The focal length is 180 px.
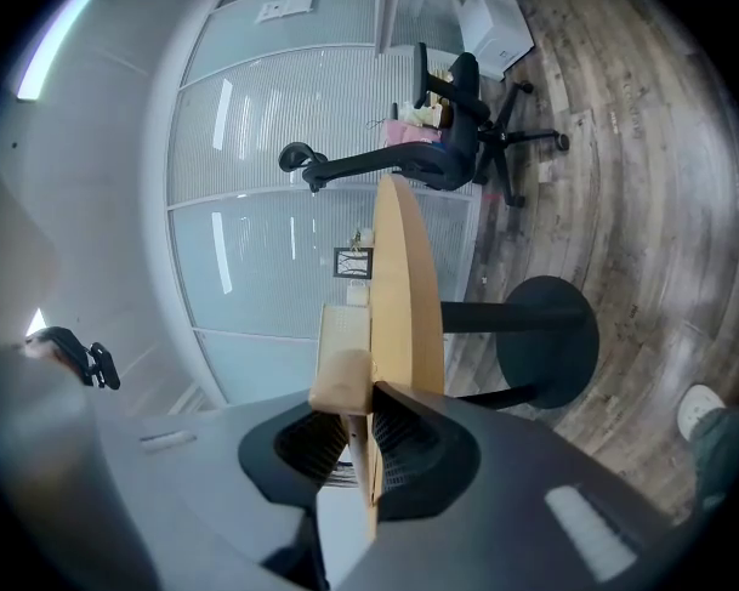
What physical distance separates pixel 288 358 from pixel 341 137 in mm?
1633

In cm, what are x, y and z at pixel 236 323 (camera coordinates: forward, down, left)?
(129.5, 23.0, 108.3)

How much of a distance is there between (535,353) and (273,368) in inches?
71.68

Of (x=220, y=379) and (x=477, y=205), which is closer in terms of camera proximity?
(x=477, y=205)

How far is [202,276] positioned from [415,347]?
1.695 meters

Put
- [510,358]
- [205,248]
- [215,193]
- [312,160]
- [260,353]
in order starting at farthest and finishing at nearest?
[260,353] > [205,248] > [215,193] > [510,358] > [312,160]

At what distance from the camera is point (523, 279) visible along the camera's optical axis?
0.733m

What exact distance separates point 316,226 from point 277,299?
0.583 metres

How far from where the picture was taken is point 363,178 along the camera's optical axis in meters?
0.966

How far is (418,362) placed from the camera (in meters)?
0.113

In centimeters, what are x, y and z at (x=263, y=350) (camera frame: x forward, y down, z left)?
(138.8, 46.1, 88.4)

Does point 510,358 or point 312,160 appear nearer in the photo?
point 312,160

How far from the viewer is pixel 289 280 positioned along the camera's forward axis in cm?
118.3

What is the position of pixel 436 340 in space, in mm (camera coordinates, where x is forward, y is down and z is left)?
(120, 31, -45)

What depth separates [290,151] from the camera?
56.8cm

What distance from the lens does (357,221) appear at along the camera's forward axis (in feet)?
3.481

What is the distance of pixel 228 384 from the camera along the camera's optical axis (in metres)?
1.573

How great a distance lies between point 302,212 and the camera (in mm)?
1027

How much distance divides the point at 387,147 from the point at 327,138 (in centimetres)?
60.9

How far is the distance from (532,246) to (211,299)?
210.0 centimetres

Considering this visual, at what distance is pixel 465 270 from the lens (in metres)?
1.221

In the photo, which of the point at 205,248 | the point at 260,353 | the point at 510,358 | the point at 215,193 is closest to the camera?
the point at 510,358

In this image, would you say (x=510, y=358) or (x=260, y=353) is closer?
(x=510, y=358)
